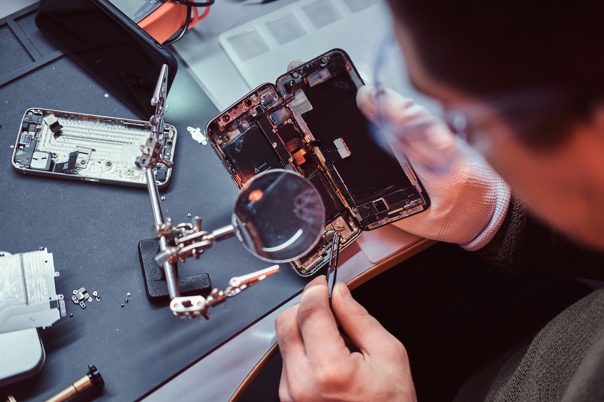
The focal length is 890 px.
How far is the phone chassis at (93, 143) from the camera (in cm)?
71.4
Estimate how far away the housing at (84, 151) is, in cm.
71.4
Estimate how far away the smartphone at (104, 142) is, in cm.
71.4
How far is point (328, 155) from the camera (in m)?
0.659
